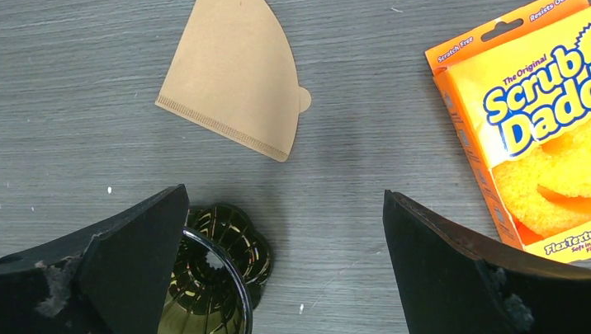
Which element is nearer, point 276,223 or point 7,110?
point 276,223

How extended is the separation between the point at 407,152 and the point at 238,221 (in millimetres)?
133

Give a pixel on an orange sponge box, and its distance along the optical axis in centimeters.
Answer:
[549, 140], 20.3 centimeters

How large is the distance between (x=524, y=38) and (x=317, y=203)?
0.548ft

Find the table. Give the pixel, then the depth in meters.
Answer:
(36, 57), 0.295 meters

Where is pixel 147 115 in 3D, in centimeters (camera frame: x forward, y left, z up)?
(28.5, 12.0, 4.2)

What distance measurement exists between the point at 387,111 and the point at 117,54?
0.218m

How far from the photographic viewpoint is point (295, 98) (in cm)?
26.5

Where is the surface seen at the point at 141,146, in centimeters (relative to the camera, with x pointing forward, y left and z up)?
(28.9, 12.6, 1.7)

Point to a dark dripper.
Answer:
(221, 275)

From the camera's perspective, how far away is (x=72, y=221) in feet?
1.010

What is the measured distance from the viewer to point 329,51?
25.7 centimetres

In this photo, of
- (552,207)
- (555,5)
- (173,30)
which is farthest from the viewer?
(173,30)

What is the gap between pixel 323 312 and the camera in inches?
11.06

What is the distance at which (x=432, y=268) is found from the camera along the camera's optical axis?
10.1 centimetres

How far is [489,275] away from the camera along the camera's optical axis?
7.3cm

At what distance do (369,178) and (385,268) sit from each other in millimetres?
69

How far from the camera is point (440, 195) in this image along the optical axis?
0.842ft

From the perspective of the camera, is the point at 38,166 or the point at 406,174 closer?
the point at 406,174

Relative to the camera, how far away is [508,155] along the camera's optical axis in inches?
8.16
